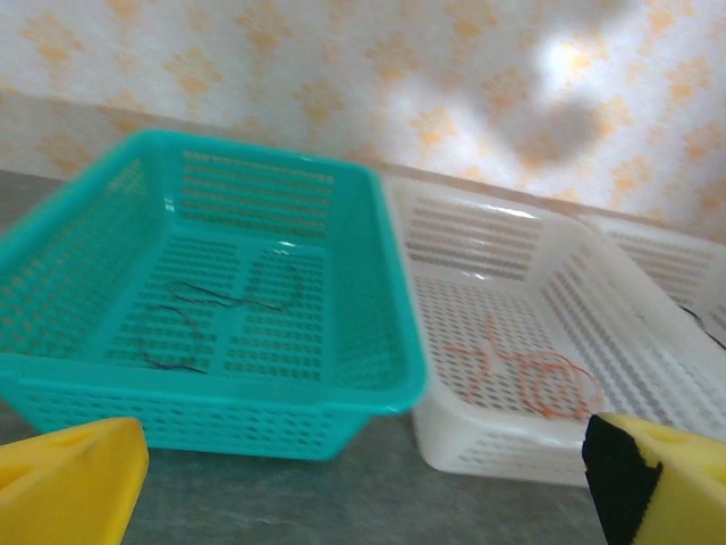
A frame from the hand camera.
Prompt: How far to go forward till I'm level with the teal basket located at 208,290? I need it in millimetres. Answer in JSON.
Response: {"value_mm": 307}

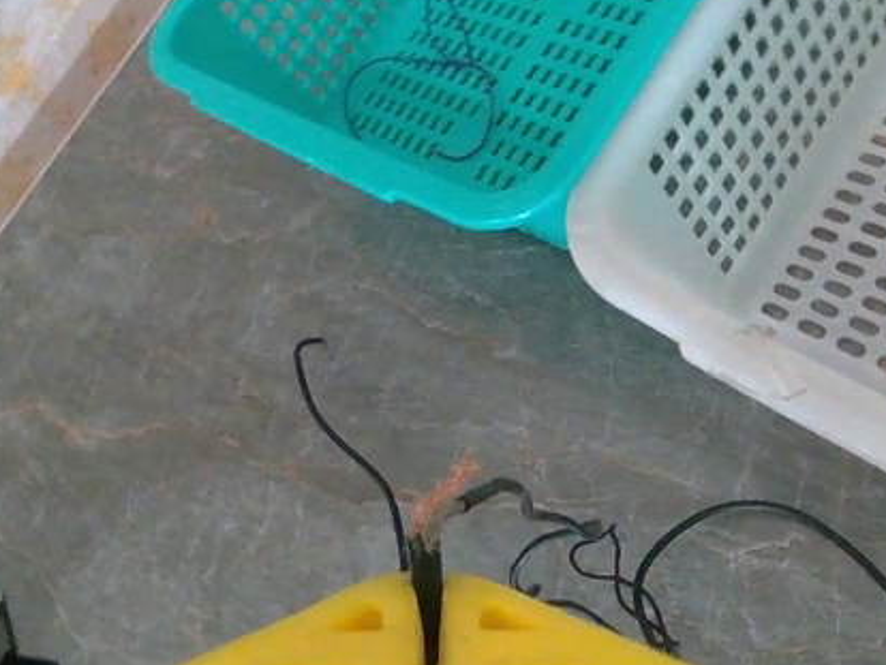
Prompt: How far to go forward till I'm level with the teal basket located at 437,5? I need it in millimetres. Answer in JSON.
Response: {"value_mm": 446}

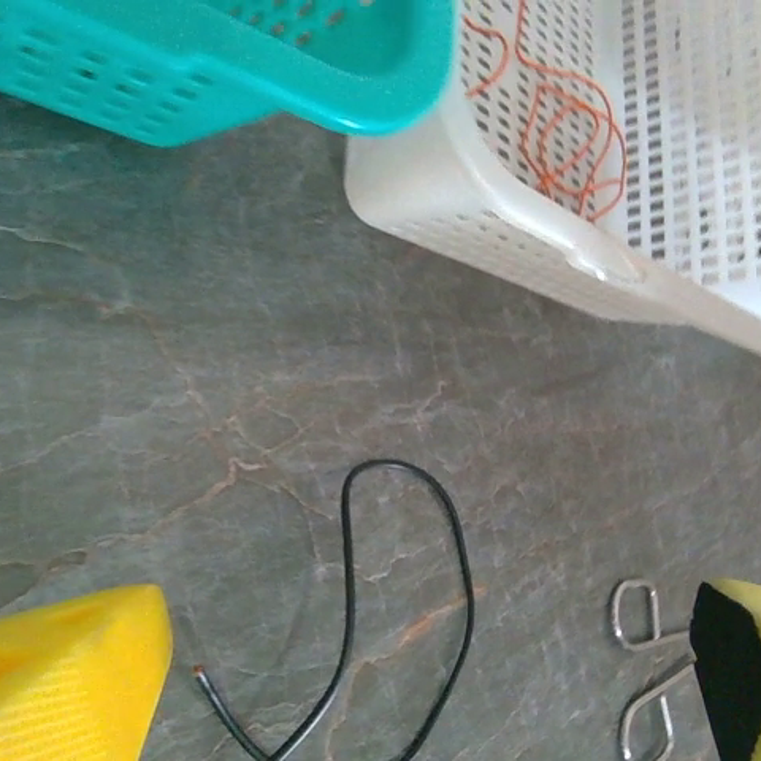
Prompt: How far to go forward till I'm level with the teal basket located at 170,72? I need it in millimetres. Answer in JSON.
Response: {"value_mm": 59}

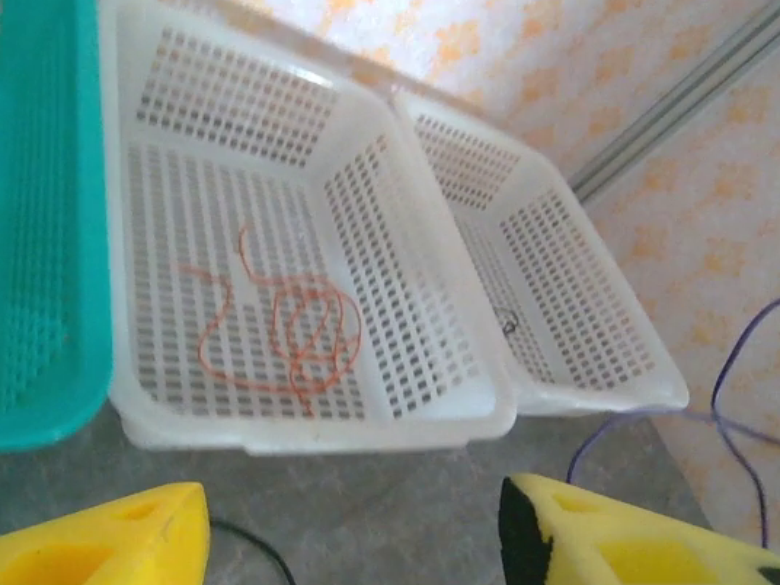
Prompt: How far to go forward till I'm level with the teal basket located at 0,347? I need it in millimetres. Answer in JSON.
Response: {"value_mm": 191}

